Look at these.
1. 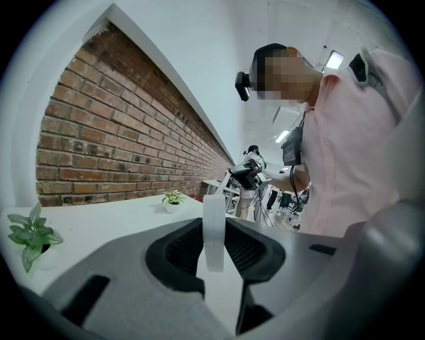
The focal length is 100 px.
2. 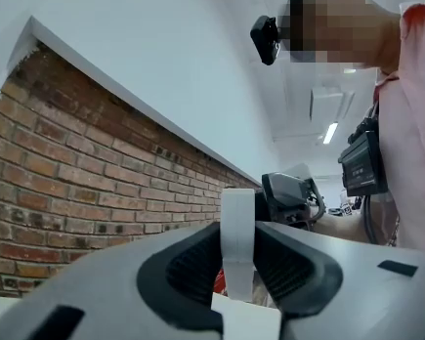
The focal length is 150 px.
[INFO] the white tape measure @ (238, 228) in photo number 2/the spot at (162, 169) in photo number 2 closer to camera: white tape measure @ (238, 228) in photo number 2
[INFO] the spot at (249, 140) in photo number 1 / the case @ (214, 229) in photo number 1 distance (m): 5.07
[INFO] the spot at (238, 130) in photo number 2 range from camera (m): 1.41
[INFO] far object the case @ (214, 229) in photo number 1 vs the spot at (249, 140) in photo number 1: spot at (249, 140) in photo number 1
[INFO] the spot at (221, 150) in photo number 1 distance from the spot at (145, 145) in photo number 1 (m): 1.71
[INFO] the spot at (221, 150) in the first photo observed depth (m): 2.11
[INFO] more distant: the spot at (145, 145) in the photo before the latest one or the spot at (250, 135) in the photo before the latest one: spot at (250, 135) in the photo before the latest one
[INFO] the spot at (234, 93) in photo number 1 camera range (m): 1.37
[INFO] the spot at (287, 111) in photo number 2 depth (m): 2.69
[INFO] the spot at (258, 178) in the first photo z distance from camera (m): 0.37
